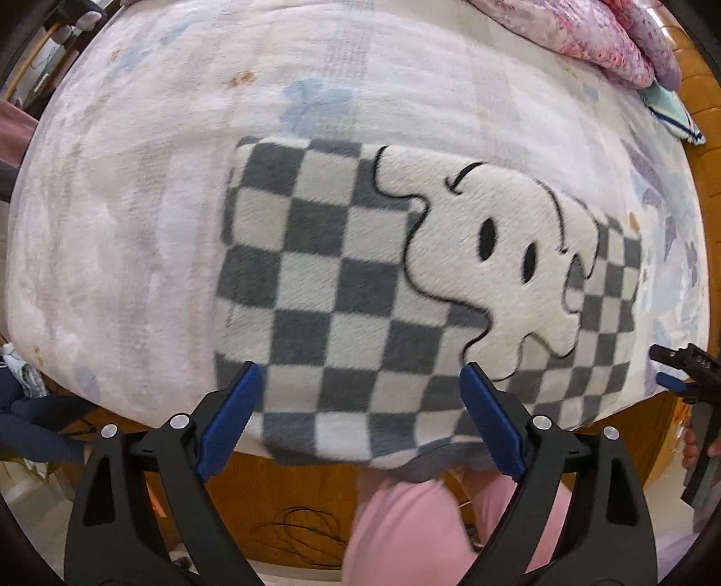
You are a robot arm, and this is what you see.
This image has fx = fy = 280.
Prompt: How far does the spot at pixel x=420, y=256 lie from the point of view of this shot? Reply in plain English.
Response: It's roughly 243 millimeters from the lens.

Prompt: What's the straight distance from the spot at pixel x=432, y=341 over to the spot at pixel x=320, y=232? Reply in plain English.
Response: That's roughly 141 millimeters.

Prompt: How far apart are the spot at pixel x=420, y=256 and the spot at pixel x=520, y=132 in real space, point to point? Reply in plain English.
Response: My estimate is 261 millimeters.

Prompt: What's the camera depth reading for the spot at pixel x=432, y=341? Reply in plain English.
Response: Somewhere near 248 millimeters.

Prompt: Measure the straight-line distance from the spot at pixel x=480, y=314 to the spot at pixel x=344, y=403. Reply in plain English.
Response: Roughly 155 millimeters in a straight line.

